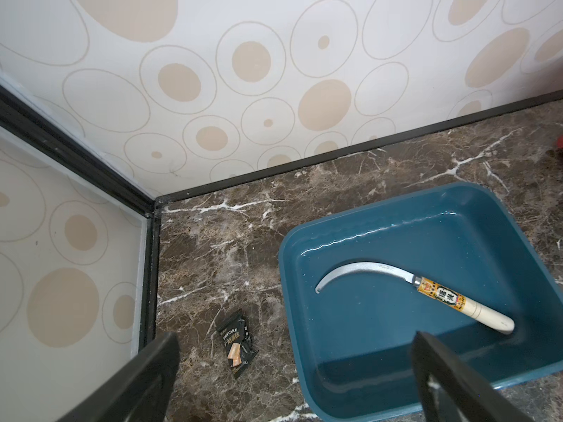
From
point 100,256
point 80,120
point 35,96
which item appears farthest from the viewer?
point 100,256

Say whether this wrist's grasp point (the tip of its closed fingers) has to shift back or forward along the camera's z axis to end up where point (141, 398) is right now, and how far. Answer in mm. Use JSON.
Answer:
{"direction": "back", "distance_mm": 19}

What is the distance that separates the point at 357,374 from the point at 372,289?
11.8 centimetres

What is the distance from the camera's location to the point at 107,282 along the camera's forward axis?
44.7 centimetres

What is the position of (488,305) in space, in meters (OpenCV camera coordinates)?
(0.318, 0.135, 0.342)

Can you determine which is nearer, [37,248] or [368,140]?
[37,248]

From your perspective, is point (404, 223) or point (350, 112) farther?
point (350, 112)

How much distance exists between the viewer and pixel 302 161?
538 millimetres

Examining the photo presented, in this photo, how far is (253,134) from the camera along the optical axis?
47.3 centimetres

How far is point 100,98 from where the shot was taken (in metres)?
0.366

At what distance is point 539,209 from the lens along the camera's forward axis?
389 millimetres

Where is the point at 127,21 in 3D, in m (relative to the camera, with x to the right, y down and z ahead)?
(-0.183, -0.213, 0.295)

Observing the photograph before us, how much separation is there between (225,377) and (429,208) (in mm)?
426

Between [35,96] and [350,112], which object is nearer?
[35,96]

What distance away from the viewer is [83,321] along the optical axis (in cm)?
38.8

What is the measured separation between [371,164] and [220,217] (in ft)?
1.090

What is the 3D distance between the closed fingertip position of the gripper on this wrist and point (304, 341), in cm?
29.6

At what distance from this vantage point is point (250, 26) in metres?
0.320

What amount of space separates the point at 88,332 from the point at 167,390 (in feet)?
1.366

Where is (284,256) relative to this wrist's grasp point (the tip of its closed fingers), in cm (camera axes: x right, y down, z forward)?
(0.0, 1.7, 27.3)

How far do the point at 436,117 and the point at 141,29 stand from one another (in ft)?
1.857

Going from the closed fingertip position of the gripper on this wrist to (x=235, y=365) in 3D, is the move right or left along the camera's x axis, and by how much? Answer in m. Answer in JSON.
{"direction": "left", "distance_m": 0.075}

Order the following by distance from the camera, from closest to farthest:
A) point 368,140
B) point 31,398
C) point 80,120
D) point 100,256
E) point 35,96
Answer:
1. point 31,398
2. point 35,96
3. point 80,120
4. point 100,256
5. point 368,140

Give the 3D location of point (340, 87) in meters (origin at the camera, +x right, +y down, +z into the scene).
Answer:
(0.108, -0.208, 0.420)

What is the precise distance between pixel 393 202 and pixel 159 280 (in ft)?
1.455

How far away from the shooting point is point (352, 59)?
15.01 inches

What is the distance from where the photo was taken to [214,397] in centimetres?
36.9
